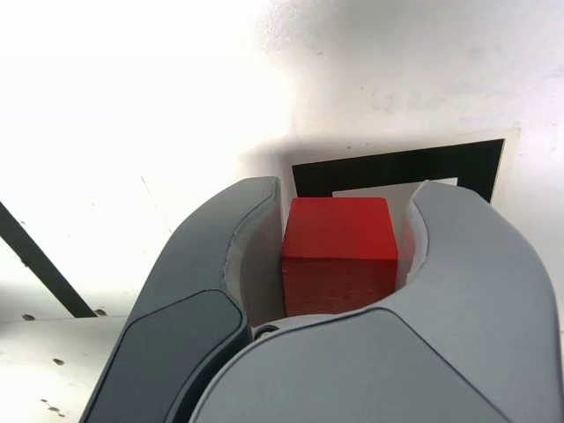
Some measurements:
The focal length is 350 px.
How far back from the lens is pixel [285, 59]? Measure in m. 0.140 m
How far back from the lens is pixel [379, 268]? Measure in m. 0.112 m
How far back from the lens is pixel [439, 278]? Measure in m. 0.068 m
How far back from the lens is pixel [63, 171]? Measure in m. 0.182 m
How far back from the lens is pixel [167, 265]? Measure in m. 0.083 m
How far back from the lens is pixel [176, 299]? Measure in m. 0.074 m
